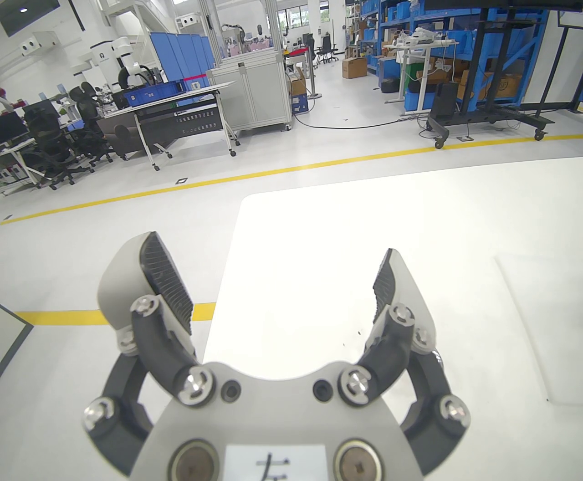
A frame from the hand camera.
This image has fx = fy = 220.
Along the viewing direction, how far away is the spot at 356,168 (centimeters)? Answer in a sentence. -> The distance from the camera to the spot at 356,168 is 190.7 cm.
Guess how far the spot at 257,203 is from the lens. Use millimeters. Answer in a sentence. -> The estimated depth of the spot at 257,203 from the camera is 510 mm.
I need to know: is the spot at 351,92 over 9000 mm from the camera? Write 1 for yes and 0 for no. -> 0
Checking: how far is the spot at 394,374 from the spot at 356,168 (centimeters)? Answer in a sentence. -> The estimated distance from the spot at 356,168 to the spot at 394,374 is 205.4 cm.
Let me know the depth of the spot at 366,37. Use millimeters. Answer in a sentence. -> The distance from the camera to the spot at 366,37 is 4611 mm.
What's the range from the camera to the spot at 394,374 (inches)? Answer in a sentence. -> From where the picture was taken, the spot at 394,374 is about 2.6 in away.
